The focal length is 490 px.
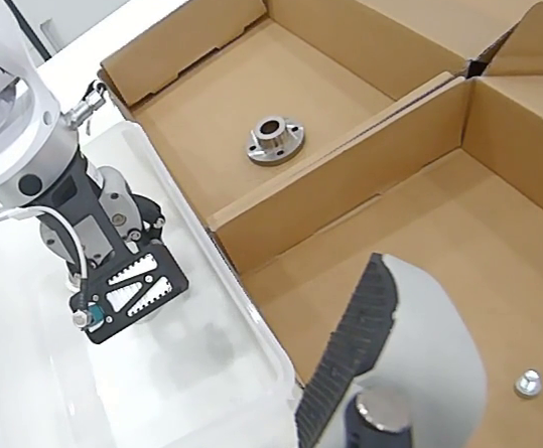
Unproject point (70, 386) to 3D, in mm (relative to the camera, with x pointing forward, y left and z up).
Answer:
(391, 176, -143)

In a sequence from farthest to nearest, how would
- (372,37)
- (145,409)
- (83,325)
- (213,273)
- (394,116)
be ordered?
(372,37) > (213,273) > (394,116) > (145,409) > (83,325)

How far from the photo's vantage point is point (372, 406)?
79 millimetres

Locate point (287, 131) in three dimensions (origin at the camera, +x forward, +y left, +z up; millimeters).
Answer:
(481, -10, 86)

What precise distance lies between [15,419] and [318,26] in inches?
19.05

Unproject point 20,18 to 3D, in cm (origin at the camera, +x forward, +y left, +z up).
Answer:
(95.8, 52.2, 44.1)

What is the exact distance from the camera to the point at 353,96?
50.9cm

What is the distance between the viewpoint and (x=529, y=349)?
1.097 feet

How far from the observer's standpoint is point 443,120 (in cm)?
41.2

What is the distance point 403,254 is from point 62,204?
0.824 feet

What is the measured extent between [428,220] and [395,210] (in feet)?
0.084

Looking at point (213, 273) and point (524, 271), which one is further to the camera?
point (213, 273)

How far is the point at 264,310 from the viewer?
391 millimetres

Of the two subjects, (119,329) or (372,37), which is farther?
(372,37)

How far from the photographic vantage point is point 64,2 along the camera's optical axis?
0.989 m

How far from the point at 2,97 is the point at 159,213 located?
0.145 meters

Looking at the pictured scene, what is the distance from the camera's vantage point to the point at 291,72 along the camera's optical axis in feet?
1.824

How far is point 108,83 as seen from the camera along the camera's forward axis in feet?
1.841

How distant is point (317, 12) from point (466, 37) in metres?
0.169

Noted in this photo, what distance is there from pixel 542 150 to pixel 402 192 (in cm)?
9.6

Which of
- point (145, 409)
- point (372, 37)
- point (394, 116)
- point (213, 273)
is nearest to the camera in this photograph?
point (145, 409)

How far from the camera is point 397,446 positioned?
0.076m

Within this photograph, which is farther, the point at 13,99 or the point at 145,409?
the point at 145,409
